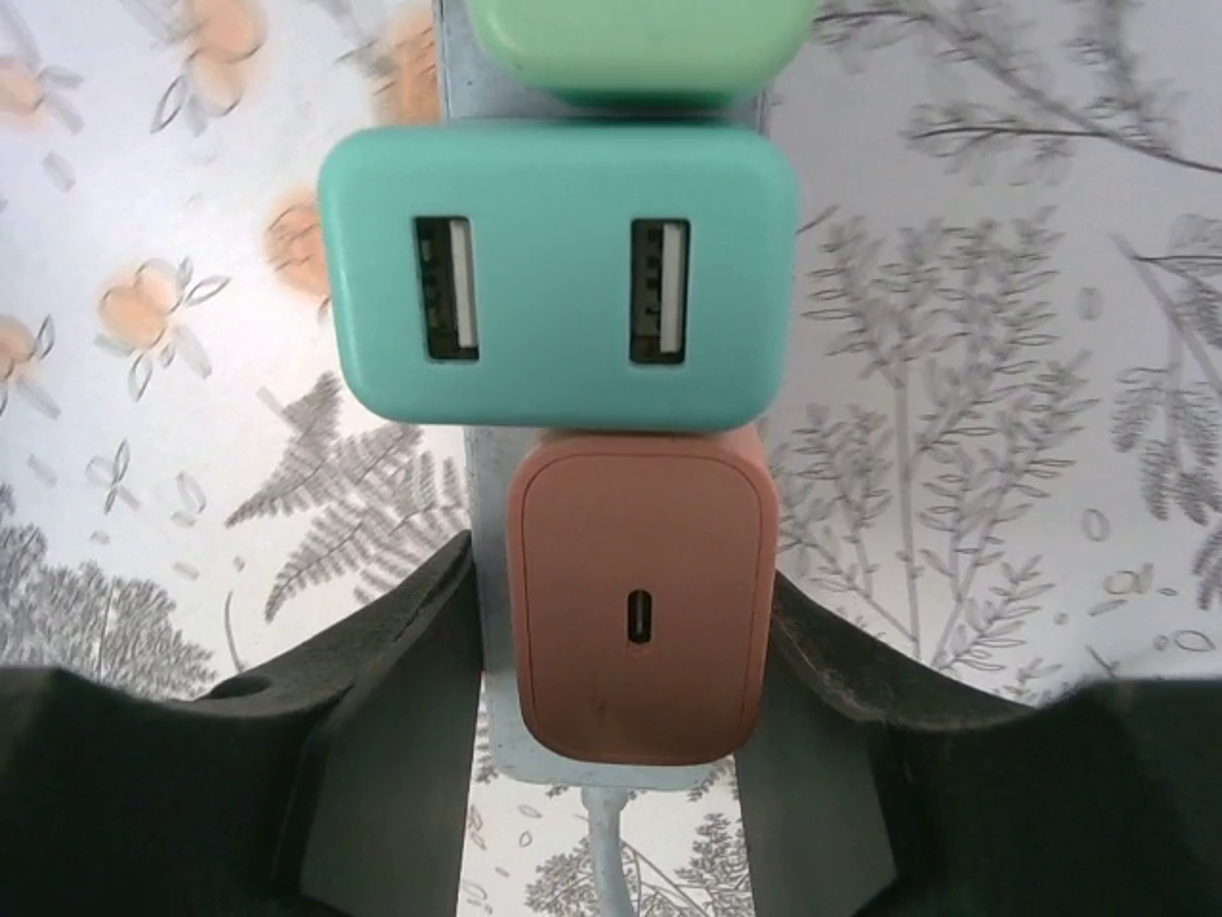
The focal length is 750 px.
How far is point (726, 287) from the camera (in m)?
0.066
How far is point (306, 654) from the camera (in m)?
0.085
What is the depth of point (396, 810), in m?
0.079
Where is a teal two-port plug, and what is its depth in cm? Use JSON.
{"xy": [575, 276], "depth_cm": 6.7}
